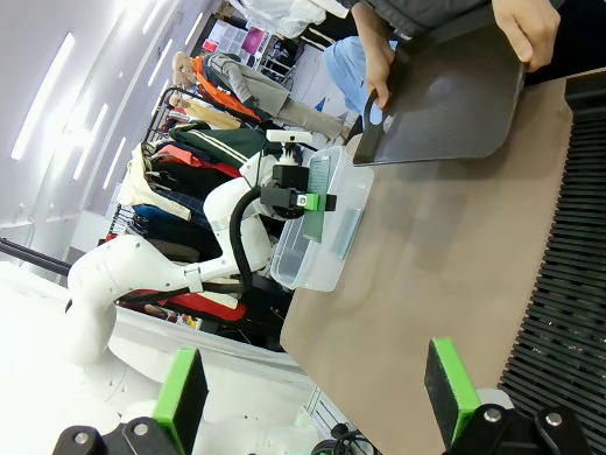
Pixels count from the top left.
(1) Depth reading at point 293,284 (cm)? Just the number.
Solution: 85.9
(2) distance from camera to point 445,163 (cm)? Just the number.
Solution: 70.0
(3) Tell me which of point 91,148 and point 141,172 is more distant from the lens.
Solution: point 91,148
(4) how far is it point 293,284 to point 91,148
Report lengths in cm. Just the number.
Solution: 435.6
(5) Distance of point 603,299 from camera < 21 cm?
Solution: no
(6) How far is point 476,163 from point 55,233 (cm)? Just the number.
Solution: 455.1
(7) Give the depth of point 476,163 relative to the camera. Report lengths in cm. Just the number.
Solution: 62.1
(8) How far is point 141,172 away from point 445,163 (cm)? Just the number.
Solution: 150.6
